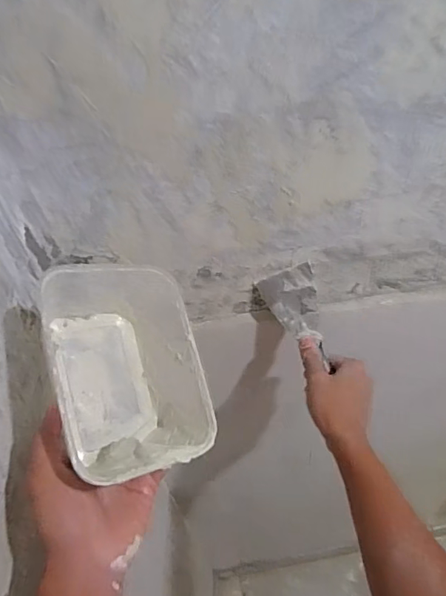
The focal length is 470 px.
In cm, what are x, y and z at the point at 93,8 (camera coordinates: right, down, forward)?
(-9.1, -21.6, 38.3)

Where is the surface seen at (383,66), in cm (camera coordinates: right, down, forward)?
(14.7, -20.9, 41.0)

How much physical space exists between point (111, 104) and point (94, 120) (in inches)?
0.84

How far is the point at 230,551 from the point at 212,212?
116.0cm

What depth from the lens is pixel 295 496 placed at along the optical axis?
1.360 m

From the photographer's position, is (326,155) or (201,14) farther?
(326,155)

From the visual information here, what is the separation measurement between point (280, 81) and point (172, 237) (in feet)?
0.666

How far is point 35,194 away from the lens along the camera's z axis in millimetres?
493

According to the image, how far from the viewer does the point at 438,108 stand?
43.9cm

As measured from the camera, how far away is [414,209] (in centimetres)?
52.4

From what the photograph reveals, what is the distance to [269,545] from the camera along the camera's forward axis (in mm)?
1345

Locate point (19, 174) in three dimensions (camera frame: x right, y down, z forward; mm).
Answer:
(-177, -112, 477)

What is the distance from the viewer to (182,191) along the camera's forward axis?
1.629ft

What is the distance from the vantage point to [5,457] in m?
0.443

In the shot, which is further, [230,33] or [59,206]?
[59,206]

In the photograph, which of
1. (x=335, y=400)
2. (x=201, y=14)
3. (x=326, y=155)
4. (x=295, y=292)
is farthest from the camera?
(x=295, y=292)

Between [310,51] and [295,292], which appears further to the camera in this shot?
[295,292]

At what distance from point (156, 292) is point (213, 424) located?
0.135 metres

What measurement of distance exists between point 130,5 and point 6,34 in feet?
0.308

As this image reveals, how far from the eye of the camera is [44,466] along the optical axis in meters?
0.385

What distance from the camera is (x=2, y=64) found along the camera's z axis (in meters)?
0.409

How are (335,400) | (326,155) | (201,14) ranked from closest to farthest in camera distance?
(201,14)
(326,155)
(335,400)

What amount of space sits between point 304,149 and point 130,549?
0.384 metres
